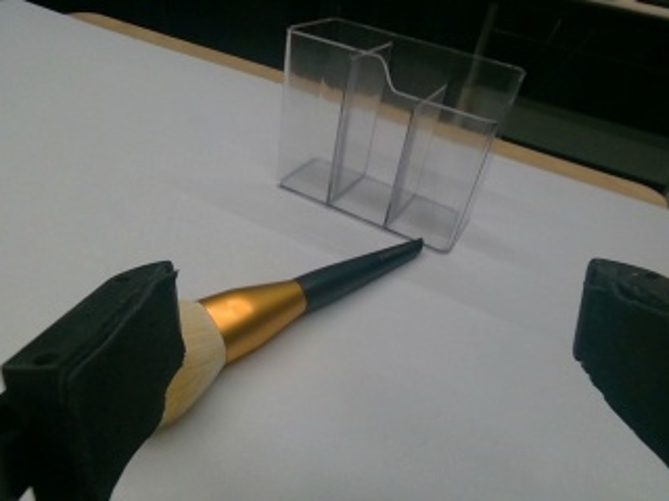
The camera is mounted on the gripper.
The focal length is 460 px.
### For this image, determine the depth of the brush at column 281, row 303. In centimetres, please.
Around 20.0 cm

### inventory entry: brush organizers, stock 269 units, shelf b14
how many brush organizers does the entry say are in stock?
the entry lists 269 units in stock.

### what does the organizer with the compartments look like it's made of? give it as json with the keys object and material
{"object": "organizer", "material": "clear plastic"}

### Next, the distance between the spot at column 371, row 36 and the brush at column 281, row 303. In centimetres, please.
Around 19.0 cm

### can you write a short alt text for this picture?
a makeup-style brush lies on a white surface in front of an empty see-through organizer, with dark gripper fingers on either side.

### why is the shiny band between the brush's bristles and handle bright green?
it isn't green, the band is a gold colour.

